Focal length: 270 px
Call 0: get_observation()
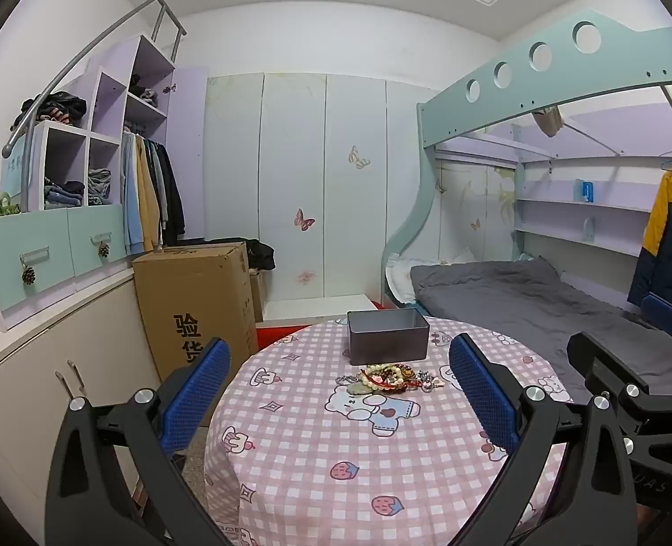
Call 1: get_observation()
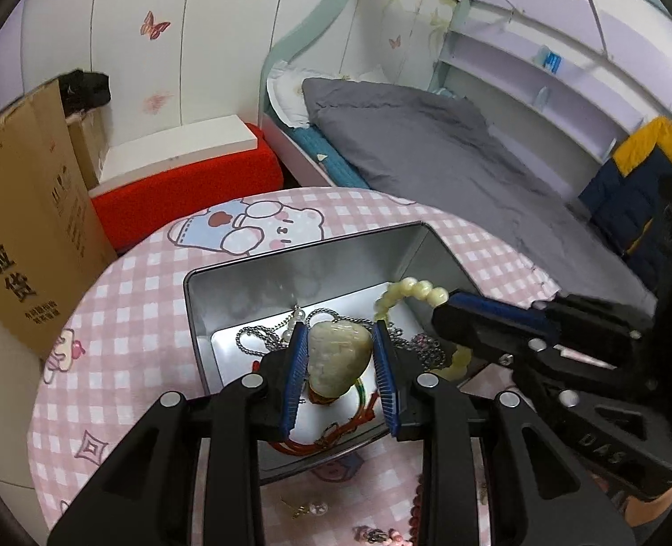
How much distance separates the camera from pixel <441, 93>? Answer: 142.3 cm
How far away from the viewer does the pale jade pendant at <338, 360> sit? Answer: 12.0 cm
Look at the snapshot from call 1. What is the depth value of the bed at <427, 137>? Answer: 92.2 cm
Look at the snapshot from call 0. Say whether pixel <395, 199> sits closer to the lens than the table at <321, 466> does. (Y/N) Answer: N
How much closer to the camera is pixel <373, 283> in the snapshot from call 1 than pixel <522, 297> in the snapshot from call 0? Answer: 99.1 cm
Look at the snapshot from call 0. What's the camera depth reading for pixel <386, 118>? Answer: 153.7 cm
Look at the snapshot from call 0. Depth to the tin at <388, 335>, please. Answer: 45.5 cm
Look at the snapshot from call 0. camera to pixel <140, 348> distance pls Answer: 89.2 cm
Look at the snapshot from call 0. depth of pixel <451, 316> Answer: 112.0 cm
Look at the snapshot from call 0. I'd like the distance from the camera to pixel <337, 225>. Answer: 166.0 cm
